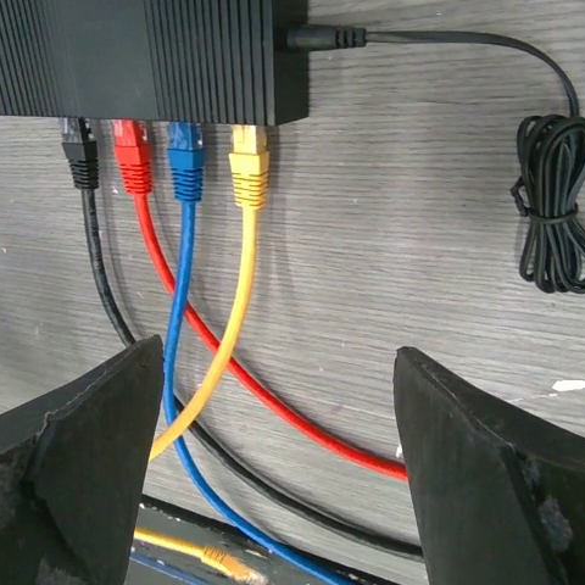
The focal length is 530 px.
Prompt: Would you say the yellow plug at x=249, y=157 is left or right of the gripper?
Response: left

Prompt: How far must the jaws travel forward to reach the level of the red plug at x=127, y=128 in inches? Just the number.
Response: 4.3

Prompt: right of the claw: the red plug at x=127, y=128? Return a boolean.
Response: False

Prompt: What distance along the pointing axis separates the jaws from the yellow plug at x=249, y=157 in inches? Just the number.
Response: 3.4

